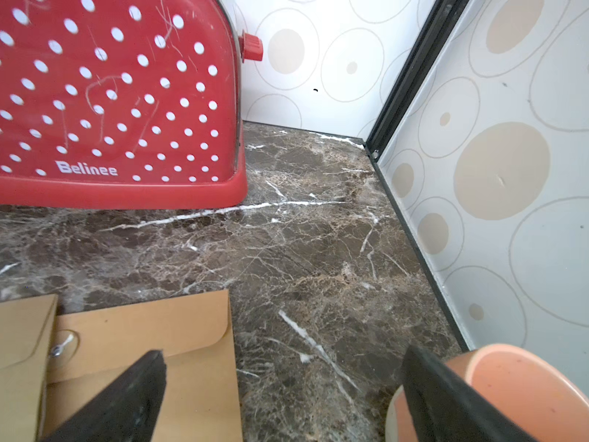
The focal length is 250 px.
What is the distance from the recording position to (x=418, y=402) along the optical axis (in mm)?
90

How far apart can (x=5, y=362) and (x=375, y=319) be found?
27.8cm

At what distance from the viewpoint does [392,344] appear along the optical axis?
234 mm

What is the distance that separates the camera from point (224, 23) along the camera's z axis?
168mm

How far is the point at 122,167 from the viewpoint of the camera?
210 millimetres

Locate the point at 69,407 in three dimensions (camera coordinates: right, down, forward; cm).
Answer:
(-14.1, 10.9, 15.0)

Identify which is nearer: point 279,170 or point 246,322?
point 246,322

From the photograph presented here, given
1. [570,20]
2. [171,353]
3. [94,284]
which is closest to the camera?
[171,353]

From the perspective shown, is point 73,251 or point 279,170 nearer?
point 73,251

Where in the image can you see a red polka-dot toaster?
(85, 107)

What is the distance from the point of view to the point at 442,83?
0.379 meters

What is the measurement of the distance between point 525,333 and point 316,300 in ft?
0.708

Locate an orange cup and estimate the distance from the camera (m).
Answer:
[530, 393], 0.144 m

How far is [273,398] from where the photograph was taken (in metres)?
0.185

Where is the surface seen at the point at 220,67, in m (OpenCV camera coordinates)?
(-0.055, -0.105, 0.179)

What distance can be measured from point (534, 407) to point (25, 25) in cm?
35.6

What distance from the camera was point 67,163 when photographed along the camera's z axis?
198 mm

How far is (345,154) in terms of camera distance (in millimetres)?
417

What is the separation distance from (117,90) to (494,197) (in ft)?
1.263
